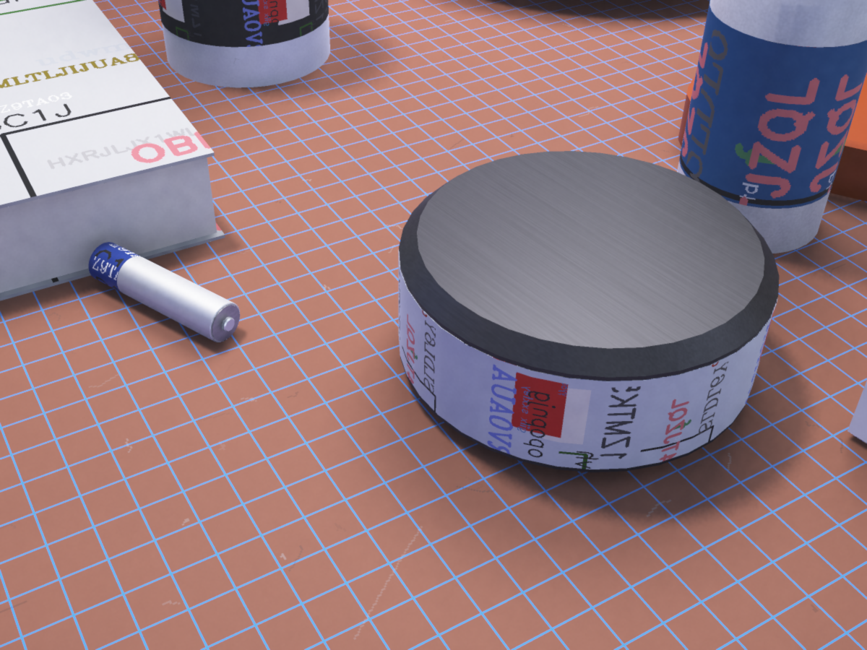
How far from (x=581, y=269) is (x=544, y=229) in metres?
0.016

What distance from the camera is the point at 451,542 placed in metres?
0.208

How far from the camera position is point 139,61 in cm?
31.5

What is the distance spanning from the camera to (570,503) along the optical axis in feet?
0.713

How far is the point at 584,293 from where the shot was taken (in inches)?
8.49

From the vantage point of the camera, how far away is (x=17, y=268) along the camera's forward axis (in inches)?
10.46

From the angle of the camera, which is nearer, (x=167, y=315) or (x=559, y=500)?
(x=559, y=500)

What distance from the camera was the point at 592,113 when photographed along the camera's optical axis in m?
0.352

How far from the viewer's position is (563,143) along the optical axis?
0.336m

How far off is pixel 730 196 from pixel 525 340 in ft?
0.348

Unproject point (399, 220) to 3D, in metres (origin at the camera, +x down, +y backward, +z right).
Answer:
(-0.030, -0.299, -0.010)

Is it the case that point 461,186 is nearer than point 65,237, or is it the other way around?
point 461,186

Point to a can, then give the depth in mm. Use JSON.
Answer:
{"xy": [583, 309], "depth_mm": 212}

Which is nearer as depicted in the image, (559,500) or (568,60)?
(559,500)

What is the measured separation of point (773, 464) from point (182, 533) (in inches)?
5.00

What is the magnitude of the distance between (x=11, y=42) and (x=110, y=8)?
98 millimetres

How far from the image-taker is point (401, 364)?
0.250 meters

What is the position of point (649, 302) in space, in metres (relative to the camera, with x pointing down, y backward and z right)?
(-0.005, -0.214, 0.045)
